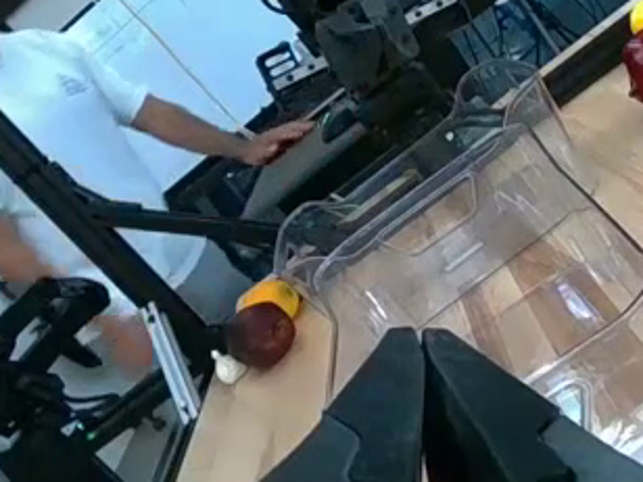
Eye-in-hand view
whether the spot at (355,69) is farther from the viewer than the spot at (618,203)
Yes.
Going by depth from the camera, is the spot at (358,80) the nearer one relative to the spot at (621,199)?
No.
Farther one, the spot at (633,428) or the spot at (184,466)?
The spot at (184,466).
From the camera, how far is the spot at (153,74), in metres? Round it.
3.28 metres.
